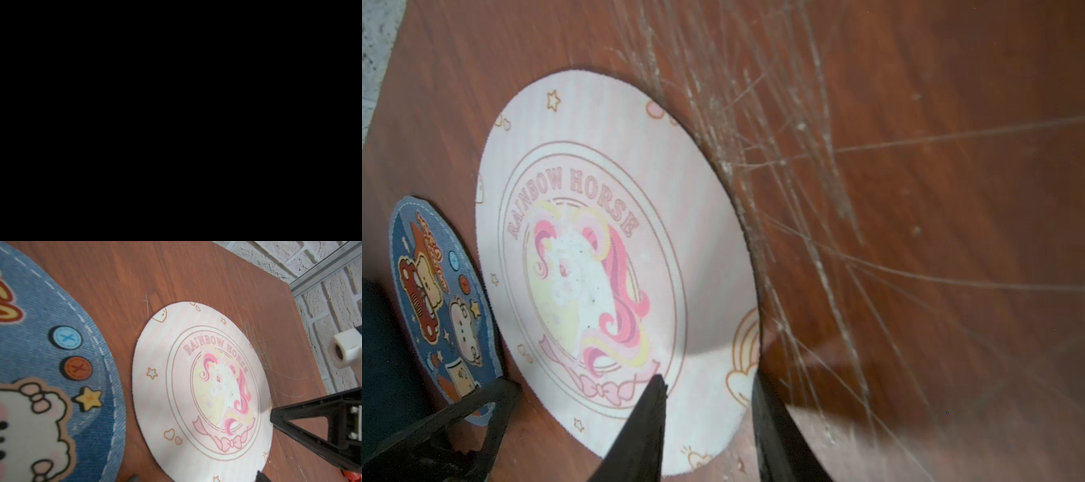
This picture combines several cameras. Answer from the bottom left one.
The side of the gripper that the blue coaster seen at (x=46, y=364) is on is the left.
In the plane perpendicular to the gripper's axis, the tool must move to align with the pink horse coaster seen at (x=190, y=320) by 0.8 cm left and 6.9 cm up.
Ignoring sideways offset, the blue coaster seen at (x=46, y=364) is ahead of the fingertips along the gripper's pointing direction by 2.1 cm.
